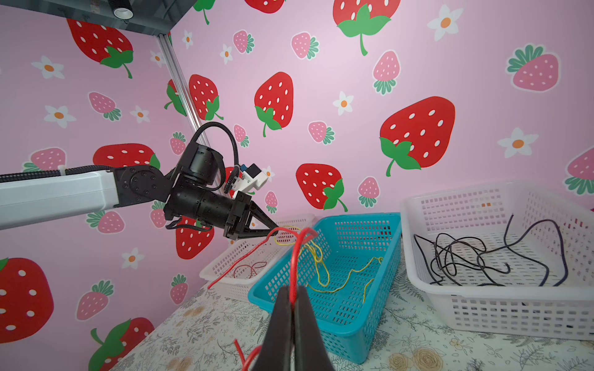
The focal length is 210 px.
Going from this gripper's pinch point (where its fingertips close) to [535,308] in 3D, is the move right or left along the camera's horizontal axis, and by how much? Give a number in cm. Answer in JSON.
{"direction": "right", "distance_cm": 30.4}

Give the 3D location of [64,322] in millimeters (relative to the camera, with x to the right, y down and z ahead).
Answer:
(-596, 348, 541)

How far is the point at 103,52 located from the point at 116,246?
626 mm

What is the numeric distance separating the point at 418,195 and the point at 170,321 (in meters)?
0.819

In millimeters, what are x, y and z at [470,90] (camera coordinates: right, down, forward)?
(412, -196, 485)

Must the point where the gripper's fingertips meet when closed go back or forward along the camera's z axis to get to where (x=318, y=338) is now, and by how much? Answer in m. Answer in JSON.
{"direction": "back", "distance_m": 0.029}

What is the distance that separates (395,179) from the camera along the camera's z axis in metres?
0.619

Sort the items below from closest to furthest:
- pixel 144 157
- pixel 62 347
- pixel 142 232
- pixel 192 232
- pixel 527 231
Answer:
pixel 527 231, pixel 62 347, pixel 142 232, pixel 144 157, pixel 192 232

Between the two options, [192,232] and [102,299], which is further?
[192,232]

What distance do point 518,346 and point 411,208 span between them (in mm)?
318

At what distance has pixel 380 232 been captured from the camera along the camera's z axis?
566 mm

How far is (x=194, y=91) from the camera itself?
3.031ft

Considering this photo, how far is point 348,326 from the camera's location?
288 mm

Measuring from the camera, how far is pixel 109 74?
2.384ft

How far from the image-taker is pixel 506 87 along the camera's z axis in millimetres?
453

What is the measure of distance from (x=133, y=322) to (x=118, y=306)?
0.068 metres

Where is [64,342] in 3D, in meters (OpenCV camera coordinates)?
(-0.589, 0.390, 0.534)

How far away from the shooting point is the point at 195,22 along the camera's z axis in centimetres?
81.6

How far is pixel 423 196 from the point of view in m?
0.570

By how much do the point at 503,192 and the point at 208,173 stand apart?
0.664 metres

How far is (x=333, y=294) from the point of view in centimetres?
50.1

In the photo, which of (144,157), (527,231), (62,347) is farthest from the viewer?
(144,157)

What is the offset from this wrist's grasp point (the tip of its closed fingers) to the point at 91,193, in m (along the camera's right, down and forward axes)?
(-0.280, -0.034, 0.195)

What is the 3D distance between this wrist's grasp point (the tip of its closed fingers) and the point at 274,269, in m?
0.438

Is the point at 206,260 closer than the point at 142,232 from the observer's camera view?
No

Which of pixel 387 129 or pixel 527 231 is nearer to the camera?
pixel 527 231

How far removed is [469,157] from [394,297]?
1.225 ft
